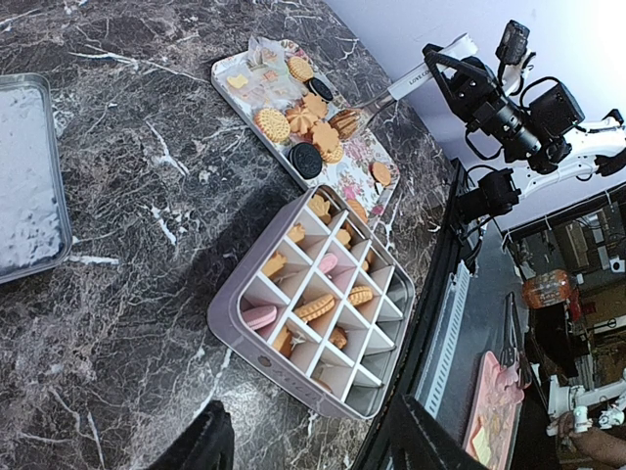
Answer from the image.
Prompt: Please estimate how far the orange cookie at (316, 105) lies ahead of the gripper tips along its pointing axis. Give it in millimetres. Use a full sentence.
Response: Only counting the approach direction, the orange cookie at (316, 105) is forward of the fingertip plane by 429 millimetres.

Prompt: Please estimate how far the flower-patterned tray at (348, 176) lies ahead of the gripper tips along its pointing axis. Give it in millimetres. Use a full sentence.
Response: Only counting the approach direction, the flower-patterned tray at (348, 176) is forward of the fingertip plane by 402 millimetres.

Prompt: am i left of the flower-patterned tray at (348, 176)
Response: yep

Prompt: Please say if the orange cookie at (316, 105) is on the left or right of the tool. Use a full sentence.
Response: The orange cookie at (316, 105) is positioned to the gripper's right.

